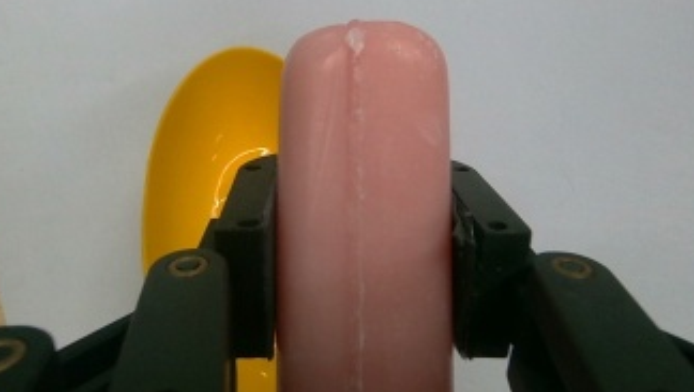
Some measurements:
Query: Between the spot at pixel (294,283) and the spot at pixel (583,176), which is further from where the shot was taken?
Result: The spot at pixel (583,176)
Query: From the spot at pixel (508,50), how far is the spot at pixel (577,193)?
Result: 77 mm
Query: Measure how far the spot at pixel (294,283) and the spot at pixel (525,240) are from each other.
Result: 39 mm
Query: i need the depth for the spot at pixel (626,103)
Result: 233 mm
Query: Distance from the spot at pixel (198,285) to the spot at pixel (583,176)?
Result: 204 mm
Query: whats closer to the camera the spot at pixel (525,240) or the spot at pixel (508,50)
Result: The spot at pixel (525,240)
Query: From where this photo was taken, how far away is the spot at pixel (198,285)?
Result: 70 mm
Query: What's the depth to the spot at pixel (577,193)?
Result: 220 mm
